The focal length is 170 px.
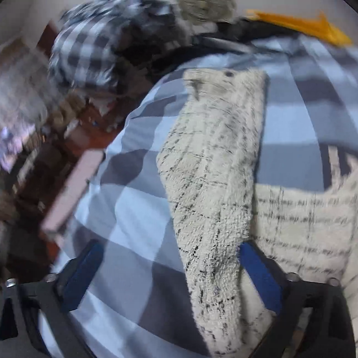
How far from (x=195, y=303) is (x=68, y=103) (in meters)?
2.969

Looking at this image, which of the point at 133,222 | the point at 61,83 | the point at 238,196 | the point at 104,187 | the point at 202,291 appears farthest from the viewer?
the point at 61,83

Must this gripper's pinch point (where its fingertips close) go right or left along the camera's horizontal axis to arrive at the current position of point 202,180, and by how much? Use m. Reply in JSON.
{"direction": "right", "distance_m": 0.025}

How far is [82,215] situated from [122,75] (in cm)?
91.9

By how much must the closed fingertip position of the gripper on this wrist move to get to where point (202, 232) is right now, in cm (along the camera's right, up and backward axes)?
(2.2, 0.7, 1.2)

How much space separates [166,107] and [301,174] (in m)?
0.236

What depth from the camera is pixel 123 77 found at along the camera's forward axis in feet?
2.783

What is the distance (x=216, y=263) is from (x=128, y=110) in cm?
180.9

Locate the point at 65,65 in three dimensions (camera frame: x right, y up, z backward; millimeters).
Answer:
(-668, 706, -685)

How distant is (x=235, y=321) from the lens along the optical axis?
7.4cm

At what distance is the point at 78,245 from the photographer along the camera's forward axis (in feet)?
0.661

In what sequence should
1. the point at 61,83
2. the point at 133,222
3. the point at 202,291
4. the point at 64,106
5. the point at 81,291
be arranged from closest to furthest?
the point at 81,291 → the point at 202,291 → the point at 133,222 → the point at 61,83 → the point at 64,106

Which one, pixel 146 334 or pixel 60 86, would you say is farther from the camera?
pixel 60 86

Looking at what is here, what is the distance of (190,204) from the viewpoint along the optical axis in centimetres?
13.5

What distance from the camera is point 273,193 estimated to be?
0.436ft

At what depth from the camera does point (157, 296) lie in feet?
0.407

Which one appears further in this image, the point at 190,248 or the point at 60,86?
the point at 60,86

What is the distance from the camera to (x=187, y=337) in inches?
3.66

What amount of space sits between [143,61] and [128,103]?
0.758 meters

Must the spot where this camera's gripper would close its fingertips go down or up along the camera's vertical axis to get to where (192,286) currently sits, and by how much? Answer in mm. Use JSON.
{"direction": "down", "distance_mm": 26}

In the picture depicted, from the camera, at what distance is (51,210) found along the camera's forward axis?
1.238 m

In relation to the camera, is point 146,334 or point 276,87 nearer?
point 146,334

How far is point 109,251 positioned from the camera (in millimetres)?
171

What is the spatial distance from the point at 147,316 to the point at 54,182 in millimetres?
1905

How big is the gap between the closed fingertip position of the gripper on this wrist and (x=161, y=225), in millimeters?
36

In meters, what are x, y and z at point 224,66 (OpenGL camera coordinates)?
(0.097, 0.237, -0.294)

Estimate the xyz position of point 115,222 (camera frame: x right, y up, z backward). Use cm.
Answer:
(-7.6, -5.2, -19.0)
